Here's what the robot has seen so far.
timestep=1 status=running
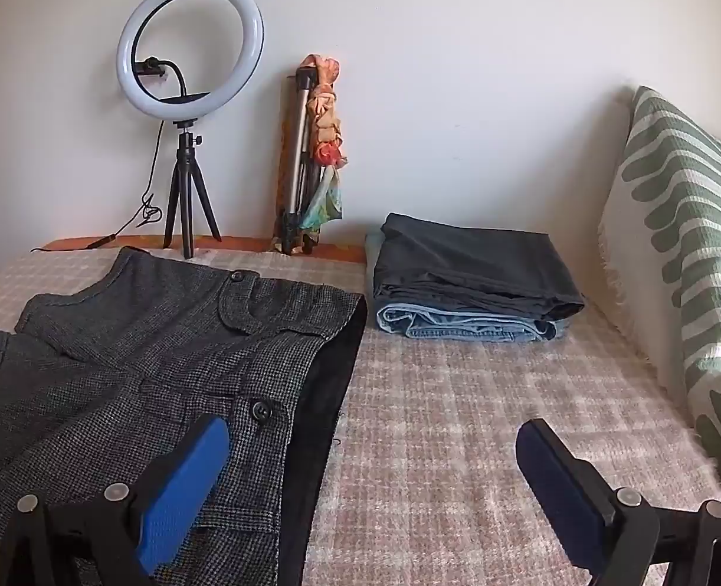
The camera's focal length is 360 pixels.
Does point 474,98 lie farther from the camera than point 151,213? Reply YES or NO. NO
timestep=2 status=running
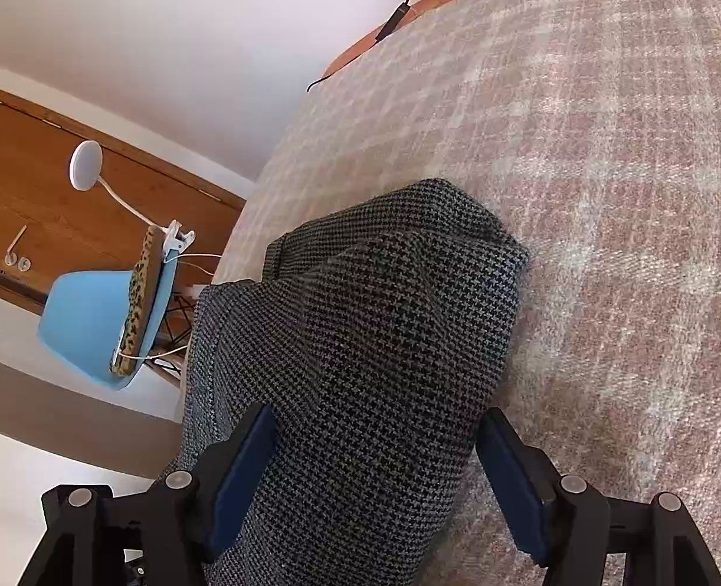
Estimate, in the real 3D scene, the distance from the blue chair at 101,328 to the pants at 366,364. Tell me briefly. Close to 1.129 meters.
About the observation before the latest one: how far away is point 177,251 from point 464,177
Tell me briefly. That's roughly 0.498 meters.
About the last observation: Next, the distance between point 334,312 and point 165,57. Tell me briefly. Close to 0.949 meters.
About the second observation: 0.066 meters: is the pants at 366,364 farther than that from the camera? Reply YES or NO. YES
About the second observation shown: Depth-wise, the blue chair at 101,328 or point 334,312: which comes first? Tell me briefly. point 334,312
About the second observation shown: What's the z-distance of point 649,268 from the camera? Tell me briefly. The camera is 0.089 meters from point 649,268.
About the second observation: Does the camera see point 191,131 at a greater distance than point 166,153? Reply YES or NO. NO
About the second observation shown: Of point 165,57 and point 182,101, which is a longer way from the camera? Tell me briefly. Point 182,101.
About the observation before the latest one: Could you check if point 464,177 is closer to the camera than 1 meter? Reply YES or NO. YES
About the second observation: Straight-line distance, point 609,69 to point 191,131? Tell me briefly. They're about 1.418 meters apart.
